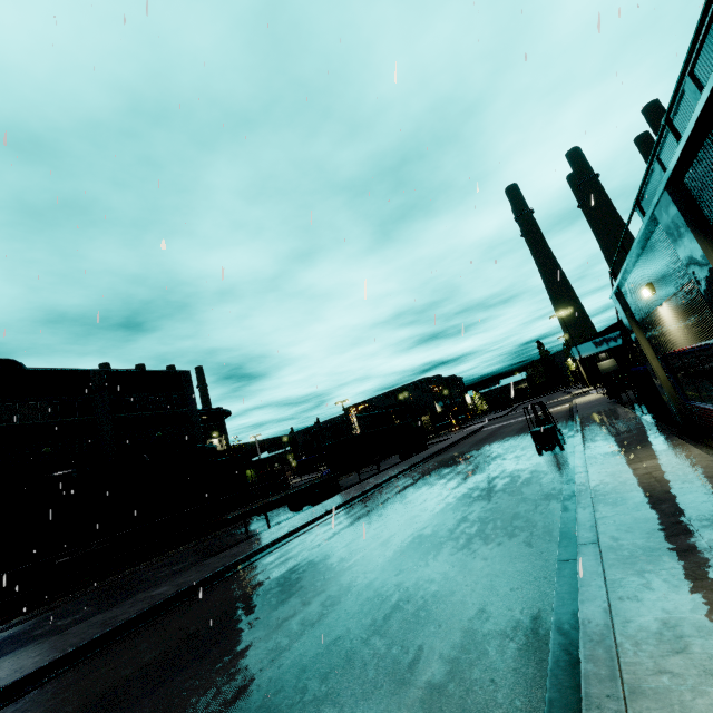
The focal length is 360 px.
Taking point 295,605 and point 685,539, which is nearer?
point 685,539

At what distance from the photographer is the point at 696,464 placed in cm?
793

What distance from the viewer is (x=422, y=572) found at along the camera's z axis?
749 centimetres

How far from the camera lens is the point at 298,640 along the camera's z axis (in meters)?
6.28

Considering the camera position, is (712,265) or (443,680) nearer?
(443,680)

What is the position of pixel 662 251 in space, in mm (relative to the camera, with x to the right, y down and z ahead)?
(6313, -2173, 7359)

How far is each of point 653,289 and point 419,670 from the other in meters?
9.66

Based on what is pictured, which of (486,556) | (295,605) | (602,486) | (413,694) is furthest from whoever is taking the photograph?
(602,486)

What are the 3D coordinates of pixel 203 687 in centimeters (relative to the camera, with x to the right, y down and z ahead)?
(-245, 530, 570)

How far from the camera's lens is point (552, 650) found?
404 cm

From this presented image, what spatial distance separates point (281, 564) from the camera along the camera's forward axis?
460 inches

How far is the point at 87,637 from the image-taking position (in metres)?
9.39

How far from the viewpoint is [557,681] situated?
11.8 feet

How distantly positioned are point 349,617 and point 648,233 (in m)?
9.53

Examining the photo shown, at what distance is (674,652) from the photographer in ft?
10.7

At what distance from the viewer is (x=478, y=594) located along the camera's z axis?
5895 mm

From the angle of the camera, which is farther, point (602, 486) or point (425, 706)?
point (602, 486)

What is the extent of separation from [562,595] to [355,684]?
10.0 ft

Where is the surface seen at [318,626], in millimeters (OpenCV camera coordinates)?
(-705, 4958, 6543)

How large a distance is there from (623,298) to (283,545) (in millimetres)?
15592

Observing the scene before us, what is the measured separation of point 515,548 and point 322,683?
4.39 metres

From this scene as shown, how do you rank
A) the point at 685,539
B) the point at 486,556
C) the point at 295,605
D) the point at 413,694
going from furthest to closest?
the point at 295,605 > the point at 486,556 > the point at 685,539 > the point at 413,694

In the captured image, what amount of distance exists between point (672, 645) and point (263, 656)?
5.83 metres
